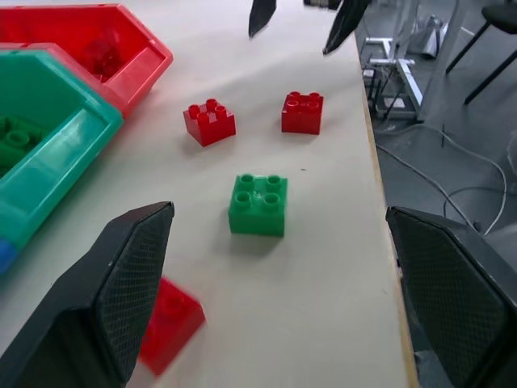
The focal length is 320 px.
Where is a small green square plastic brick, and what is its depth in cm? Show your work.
Pixel: (259, 197)
Edges: (255, 233), (259, 176)
Apparent size = √((259 − 255)² + (233 − 176)²) = 57 px
Real size ≈ 3.6 cm
Depth = focal length × real size / apparent size = 320 × 3.6 / 57 = 20.2 cm
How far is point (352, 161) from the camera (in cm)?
23.2
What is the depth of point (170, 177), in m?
0.231
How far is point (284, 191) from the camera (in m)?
0.190
